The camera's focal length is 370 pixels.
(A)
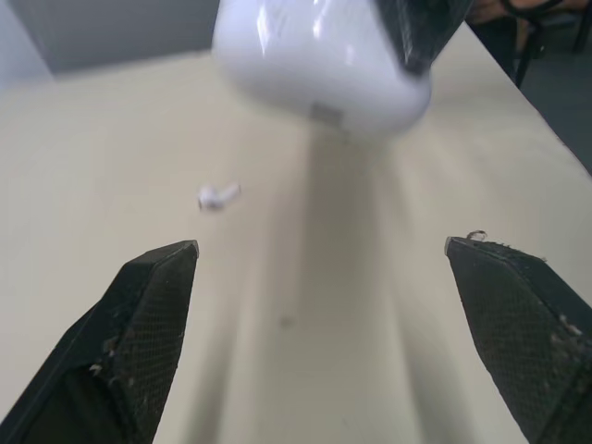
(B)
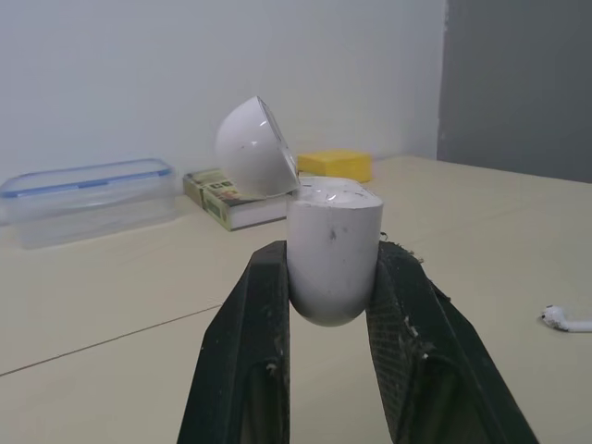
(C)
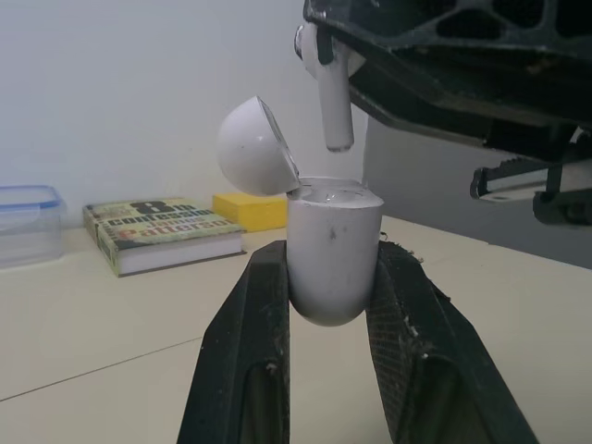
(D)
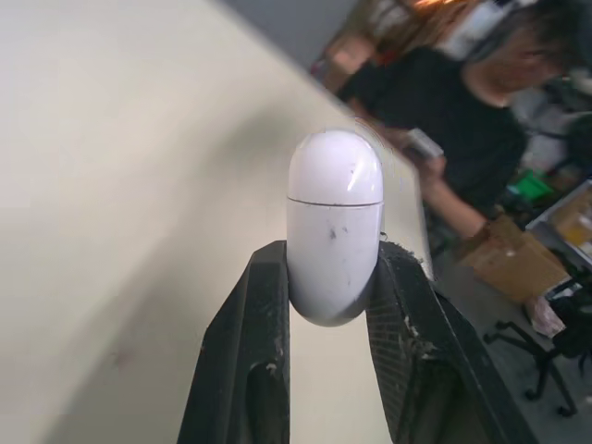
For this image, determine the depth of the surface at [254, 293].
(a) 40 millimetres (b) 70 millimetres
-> b
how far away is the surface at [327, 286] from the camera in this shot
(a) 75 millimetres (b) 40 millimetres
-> a
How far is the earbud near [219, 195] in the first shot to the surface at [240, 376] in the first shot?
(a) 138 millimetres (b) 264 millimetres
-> a
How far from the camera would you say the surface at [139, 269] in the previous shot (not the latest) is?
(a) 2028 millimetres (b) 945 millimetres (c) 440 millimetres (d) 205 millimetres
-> c
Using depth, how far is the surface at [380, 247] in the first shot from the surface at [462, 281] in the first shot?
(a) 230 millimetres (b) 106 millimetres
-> b
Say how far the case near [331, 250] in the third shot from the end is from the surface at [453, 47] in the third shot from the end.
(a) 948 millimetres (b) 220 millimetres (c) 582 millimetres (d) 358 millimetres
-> a
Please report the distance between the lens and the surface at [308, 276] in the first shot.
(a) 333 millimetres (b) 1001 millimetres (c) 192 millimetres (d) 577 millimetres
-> c
